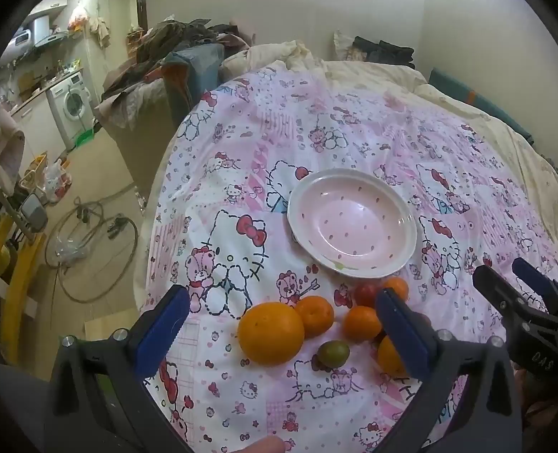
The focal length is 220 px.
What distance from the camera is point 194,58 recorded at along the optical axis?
34.1 cm

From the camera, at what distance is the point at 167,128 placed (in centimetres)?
61.3

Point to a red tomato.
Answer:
[364, 293]

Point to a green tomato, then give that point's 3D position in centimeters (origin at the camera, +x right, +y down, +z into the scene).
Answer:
(333,352), at (5.3, 12.5, 18.8)

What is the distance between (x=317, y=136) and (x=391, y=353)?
1.409 ft

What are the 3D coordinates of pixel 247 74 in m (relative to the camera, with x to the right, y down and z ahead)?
(-0.095, -0.451, 0.533)

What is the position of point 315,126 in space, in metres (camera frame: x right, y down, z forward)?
(0.085, -0.234, 0.470)

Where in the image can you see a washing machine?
(71, 103)

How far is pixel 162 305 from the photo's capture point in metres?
0.082

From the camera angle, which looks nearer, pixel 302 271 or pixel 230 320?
pixel 230 320

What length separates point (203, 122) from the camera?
0.399 m

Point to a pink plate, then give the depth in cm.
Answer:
(352,224), 32.6 cm

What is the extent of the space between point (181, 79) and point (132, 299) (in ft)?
2.528

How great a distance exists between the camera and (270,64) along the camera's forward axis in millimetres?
661

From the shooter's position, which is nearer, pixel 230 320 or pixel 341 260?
pixel 230 320

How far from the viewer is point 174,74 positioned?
33.5cm

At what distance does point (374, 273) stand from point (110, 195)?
1373mm

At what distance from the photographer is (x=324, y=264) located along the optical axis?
10.00 inches

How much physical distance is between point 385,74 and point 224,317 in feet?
4.714

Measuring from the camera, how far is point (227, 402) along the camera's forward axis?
0.154m

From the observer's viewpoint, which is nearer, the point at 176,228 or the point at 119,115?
the point at 176,228
